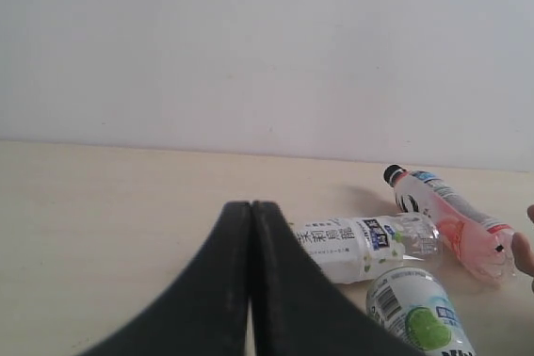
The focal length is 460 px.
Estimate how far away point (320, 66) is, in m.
0.699
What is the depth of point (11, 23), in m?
0.585
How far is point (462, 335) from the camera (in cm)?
35.0
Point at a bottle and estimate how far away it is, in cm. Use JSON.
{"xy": [479, 238], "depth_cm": 49.1}
